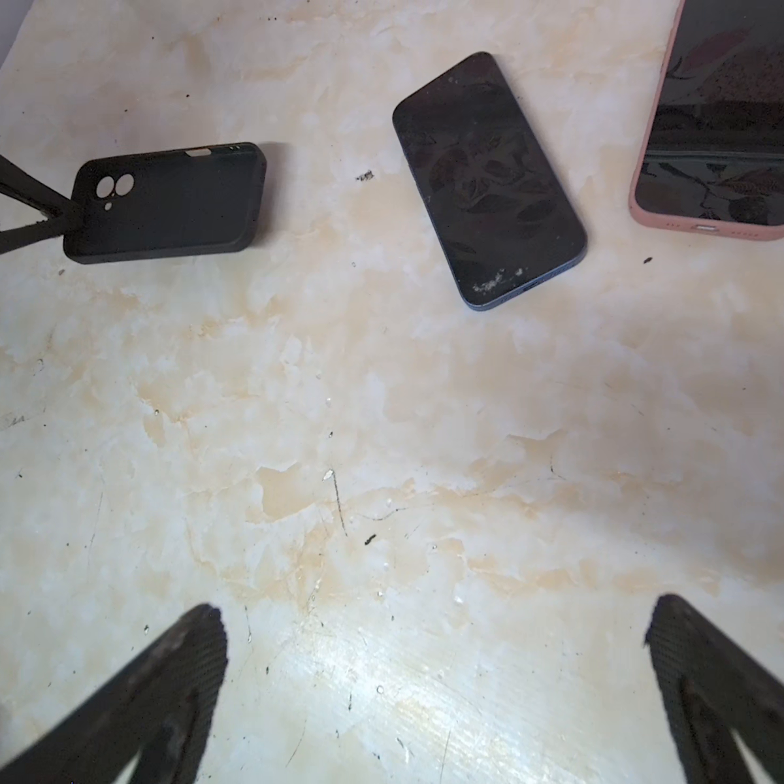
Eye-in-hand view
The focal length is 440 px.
A gripper closing on the bare phone seen at (488, 180) needs an opening of about 71 mm.
The segment joining the black phone case seen at (173, 203) and the bare phone seen at (488, 180) has a length of 219 mm.
